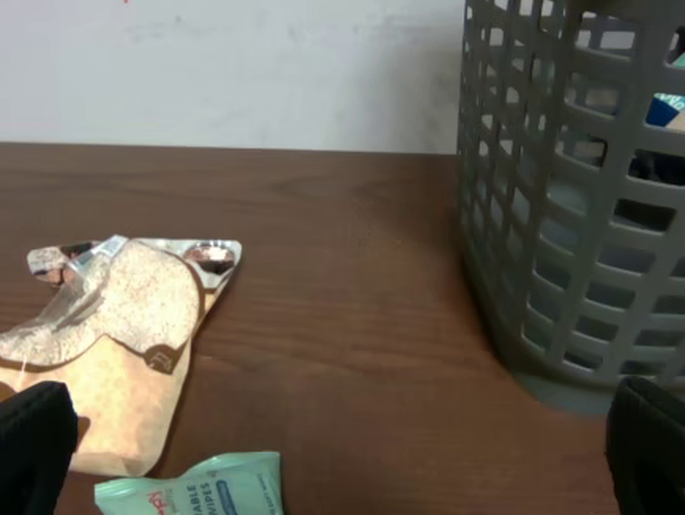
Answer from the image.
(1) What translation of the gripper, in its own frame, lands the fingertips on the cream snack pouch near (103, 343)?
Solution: 12.8 cm left; 12.4 cm down; 17.6 cm forward
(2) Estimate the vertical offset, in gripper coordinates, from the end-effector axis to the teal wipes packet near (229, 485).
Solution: 12.8 cm down
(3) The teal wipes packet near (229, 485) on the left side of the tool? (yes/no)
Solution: Yes
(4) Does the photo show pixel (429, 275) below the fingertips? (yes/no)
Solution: No
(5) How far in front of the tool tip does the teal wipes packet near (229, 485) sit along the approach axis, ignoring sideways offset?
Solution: Roughly 8.3 cm
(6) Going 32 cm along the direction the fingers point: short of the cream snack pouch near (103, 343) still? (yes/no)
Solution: No
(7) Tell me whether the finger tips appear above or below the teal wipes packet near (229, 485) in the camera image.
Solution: Above
